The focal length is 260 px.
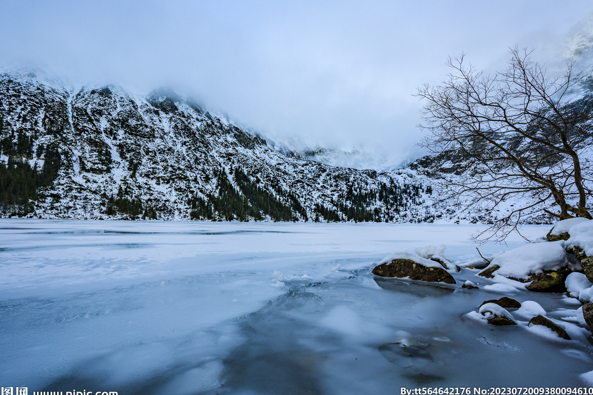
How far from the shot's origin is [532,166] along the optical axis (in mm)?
5940

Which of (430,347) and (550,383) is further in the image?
(430,347)

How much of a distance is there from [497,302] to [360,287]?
127 inches

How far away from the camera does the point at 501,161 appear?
18.9 feet

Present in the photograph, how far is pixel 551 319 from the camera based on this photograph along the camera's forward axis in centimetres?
509

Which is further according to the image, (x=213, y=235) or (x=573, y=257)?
(x=213, y=235)

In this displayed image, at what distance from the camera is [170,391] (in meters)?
2.85

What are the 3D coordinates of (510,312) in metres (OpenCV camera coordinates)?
(4.52, 2.44, 5.51)

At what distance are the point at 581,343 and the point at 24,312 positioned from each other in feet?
31.9

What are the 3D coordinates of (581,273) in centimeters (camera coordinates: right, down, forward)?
(755, 202, 693)

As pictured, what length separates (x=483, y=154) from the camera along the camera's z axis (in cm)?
556

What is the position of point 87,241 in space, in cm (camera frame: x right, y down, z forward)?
(-1483, 314, 1802)

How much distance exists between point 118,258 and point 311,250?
994 cm

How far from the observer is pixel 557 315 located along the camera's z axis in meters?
5.31

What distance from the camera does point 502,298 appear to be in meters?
6.00

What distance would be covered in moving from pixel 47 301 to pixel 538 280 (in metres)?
12.6

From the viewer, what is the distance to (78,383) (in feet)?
9.59

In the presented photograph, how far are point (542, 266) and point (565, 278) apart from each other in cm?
55

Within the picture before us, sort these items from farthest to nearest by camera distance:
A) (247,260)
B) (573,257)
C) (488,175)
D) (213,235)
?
1. (213,235)
2. (247,260)
3. (573,257)
4. (488,175)

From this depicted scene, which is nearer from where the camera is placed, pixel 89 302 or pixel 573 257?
pixel 89 302

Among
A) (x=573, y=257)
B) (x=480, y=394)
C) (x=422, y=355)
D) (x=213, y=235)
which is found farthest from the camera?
(x=213, y=235)

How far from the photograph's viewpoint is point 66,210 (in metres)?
78.7

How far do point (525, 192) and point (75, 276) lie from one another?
1228 cm
